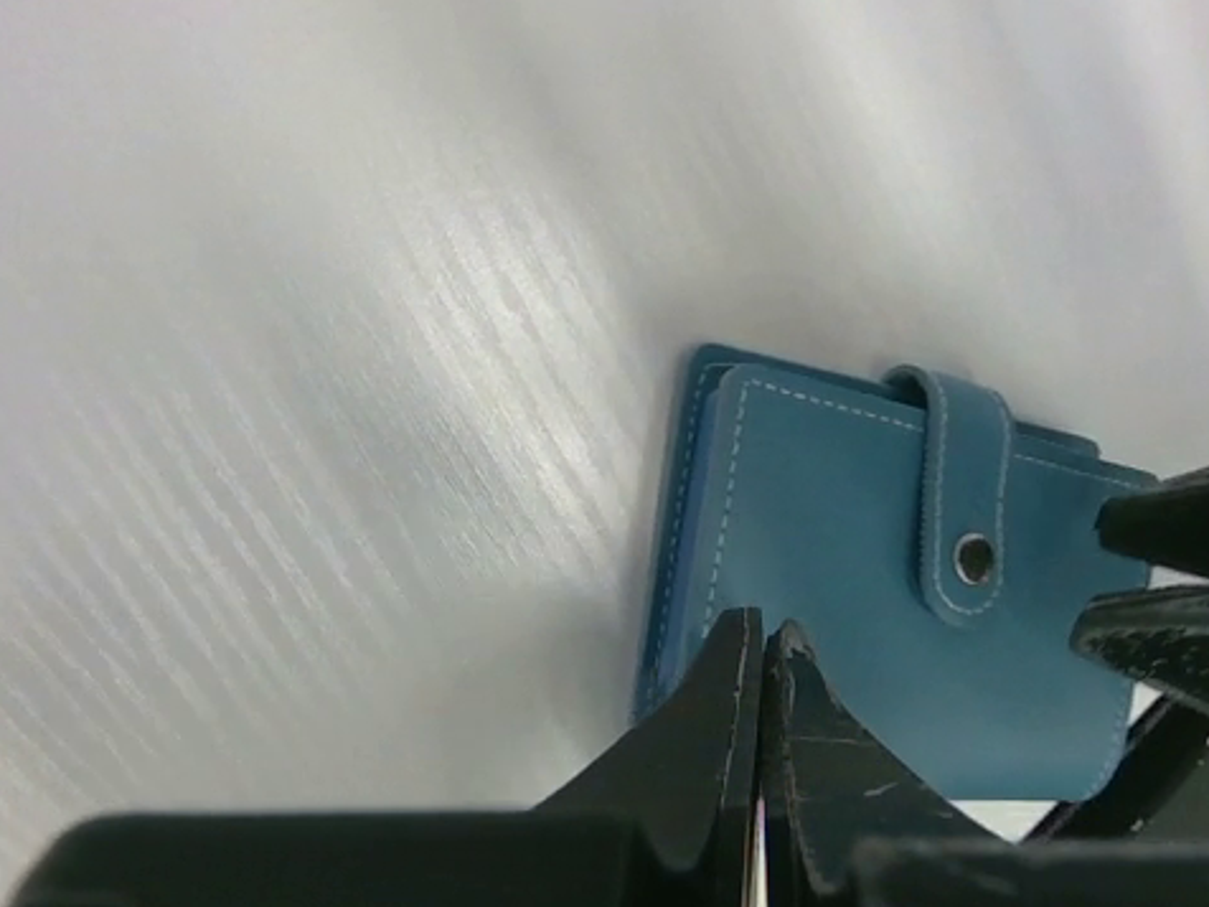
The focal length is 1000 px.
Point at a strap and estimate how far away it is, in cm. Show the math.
Position in the image: (968, 415)
Opposite edges: (947, 377), (983, 619)
Size in pixels = sqrt((983 - 947)**2 + (619 - 377)**2) = 245 px
True size ~ 4.6 cm
Distance from the camera = focal length * true size / size in pixels = 1000 * 4.6 / 245 = 18.8 cm
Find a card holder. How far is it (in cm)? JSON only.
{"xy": [900, 517], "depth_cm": 18.0}
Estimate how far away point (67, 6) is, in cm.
12.8
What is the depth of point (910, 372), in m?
0.189
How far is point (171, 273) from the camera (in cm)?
13.5
